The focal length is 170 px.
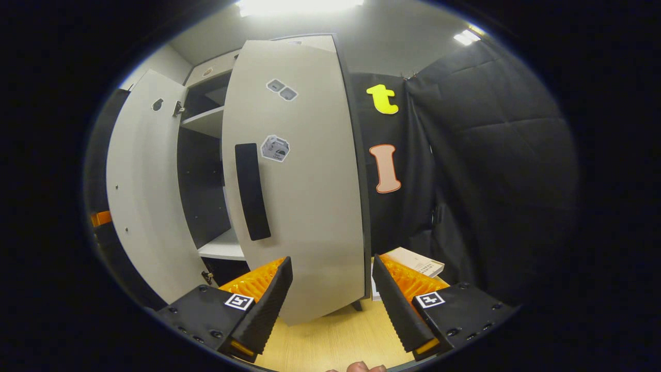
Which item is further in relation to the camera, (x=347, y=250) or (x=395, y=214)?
(x=395, y=214)

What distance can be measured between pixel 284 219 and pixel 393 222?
2.648 ft

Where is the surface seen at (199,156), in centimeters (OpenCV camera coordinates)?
(-45.9, -13.1, 42.9)

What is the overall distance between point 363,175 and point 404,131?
807 millimetres

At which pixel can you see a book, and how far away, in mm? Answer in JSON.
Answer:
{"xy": [415, 263], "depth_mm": 521}

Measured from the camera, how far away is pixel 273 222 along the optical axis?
0.262 m

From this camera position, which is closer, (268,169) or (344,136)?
(268,169)

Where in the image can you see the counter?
[330,341]

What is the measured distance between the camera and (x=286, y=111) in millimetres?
257

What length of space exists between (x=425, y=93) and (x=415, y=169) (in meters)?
0.584

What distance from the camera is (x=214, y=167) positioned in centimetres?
52.3

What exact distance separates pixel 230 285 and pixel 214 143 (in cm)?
66.4

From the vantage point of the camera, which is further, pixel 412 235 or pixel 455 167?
pixel 412 235

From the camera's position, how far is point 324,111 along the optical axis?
0.289 metres

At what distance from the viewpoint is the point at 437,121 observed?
747 mm

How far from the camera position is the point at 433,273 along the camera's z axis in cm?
43.1

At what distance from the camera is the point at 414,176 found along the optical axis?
3.044 ft

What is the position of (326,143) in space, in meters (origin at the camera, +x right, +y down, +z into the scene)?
(-0.009, -0.097, 0.297)

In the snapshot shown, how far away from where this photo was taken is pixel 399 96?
3.003 feet
